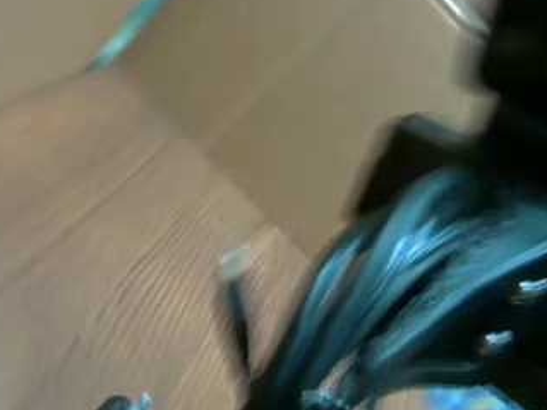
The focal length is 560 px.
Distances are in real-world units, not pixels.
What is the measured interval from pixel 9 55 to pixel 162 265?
0.299 metres

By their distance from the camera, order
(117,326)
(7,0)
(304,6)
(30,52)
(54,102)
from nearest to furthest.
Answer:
1. (7,0)
2. (117,326)
3. (30,52)
4. (54,102)
5. (304,6)

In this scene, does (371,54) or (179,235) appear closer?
(179,235)

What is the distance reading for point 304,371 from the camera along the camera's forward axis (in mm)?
110

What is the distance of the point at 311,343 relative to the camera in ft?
0.372

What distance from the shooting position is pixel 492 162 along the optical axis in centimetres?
19.2

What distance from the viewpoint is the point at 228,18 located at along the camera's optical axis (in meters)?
0.880

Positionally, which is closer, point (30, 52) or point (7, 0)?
point (7, 0)

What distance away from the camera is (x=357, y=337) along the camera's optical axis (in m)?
0.129

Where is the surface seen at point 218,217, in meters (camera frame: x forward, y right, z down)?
(0.872, -0.088, 0.019)

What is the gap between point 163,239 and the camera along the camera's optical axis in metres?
0.731

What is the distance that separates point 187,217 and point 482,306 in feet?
2.182

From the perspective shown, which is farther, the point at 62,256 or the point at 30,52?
the point at 30,52

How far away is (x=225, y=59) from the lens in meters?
0.906

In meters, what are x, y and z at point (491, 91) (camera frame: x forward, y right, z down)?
(0.180, 0.067, -0.035)

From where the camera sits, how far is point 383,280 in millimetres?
138

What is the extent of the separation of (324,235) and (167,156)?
0.313 metres

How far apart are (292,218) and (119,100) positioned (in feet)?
1.174

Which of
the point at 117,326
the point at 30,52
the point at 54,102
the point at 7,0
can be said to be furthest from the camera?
the point at 54,102

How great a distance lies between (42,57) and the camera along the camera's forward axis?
664 millimetres

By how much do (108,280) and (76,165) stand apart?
173 mm

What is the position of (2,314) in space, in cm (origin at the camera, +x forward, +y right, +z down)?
(48.3, -24.7, 10.0)

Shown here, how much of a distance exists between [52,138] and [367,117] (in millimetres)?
480
